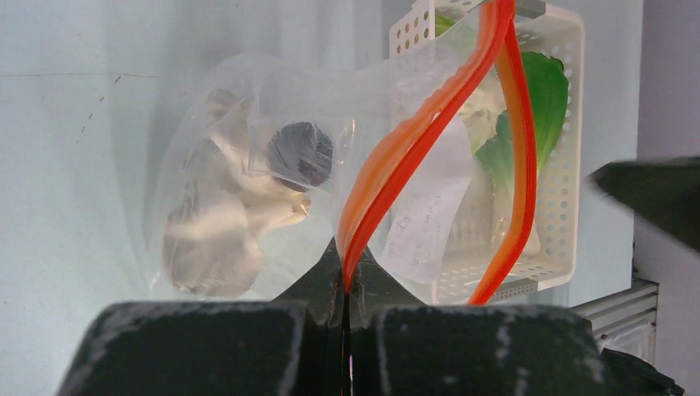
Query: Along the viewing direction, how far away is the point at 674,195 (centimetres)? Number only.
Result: 14
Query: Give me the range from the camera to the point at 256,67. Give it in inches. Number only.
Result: 12
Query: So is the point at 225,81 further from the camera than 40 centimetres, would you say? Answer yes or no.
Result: No
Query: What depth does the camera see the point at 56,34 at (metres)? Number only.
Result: 0.26
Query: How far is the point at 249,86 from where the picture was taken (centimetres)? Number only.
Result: 31
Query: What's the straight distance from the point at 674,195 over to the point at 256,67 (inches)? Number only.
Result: 12
